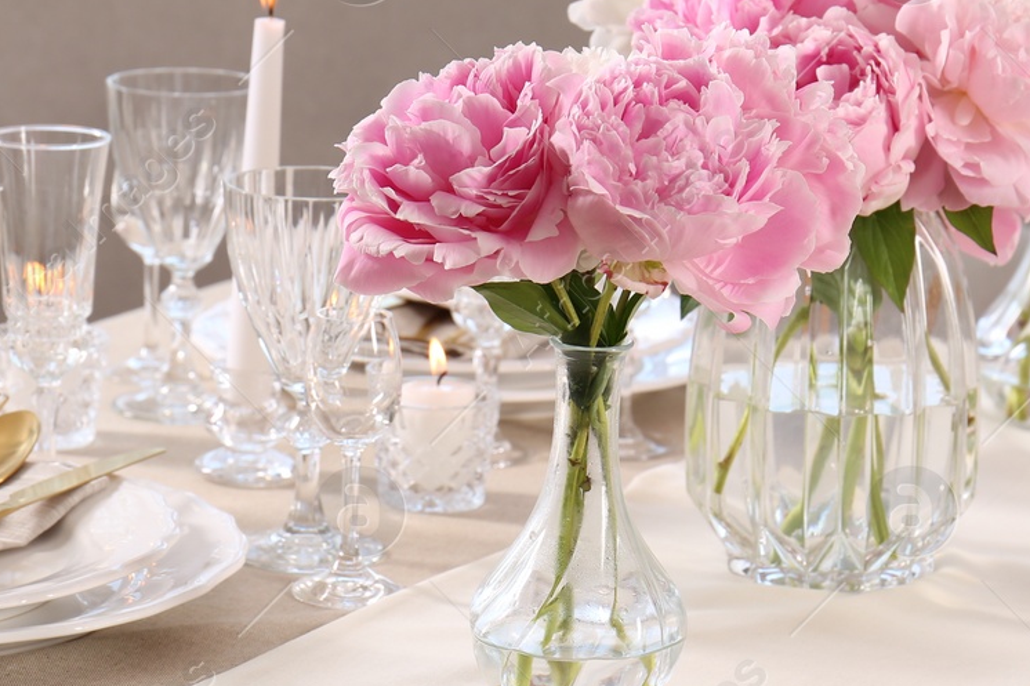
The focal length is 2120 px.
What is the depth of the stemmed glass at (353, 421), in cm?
109.3
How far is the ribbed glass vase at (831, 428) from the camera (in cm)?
111.9
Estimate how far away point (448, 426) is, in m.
1.256
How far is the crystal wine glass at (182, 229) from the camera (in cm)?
139.8
